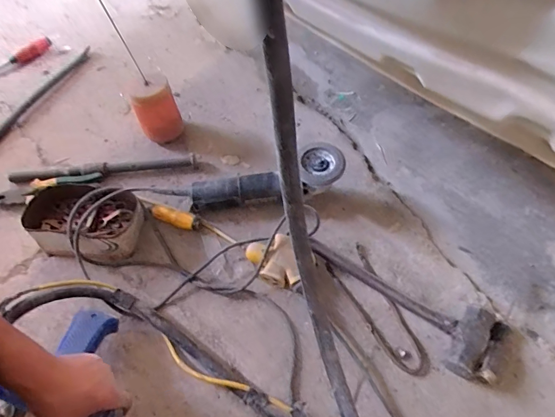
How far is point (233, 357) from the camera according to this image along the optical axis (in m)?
0.605

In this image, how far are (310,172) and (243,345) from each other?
0.312m

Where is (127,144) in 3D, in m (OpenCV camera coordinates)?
(-0.330, -0.140, 0.853)

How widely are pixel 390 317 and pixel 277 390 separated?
0.705ft

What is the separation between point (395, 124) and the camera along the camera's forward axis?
885 mm

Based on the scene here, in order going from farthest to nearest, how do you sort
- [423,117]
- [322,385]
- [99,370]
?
[423,117]
[322,385]
[99,370]

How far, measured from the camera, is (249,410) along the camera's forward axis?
0.555 m

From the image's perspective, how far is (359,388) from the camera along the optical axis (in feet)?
1.886

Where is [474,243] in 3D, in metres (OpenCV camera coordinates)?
(0.366, 0.065, 0.717)

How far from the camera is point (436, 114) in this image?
0.898 m

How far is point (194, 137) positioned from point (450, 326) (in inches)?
24.60

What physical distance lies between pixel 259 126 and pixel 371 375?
1.788 ft

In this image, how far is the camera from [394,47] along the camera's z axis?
315mm

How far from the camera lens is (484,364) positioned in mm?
568

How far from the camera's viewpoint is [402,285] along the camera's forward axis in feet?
2.191

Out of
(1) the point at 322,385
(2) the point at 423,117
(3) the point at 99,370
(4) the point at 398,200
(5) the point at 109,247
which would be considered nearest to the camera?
(3) the point at 99,370

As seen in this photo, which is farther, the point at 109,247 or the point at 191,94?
the point at 191,94

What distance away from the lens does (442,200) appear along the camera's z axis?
76.2 cm

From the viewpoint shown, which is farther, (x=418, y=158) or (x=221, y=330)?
(x=418, y=158)

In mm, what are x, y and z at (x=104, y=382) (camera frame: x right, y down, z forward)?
(-209, 211, 470)

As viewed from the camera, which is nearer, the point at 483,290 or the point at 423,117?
the point at 483,290

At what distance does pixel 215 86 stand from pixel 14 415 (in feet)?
2.519

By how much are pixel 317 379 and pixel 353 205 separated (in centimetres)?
32.6
